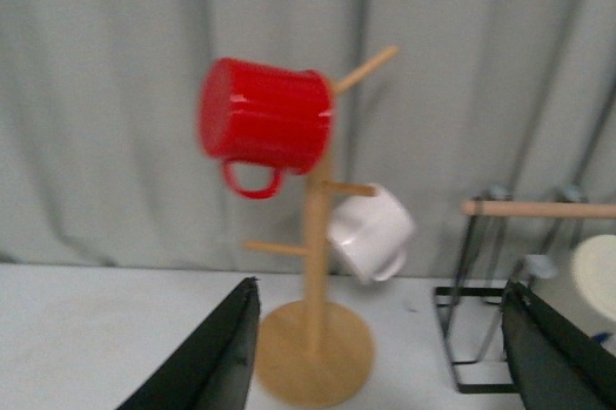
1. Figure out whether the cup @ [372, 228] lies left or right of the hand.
right
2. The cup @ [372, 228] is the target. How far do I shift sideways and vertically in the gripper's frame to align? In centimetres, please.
2.8 cm right, 16.3 cm down
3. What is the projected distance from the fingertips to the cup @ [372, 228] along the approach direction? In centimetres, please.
24.9 cm
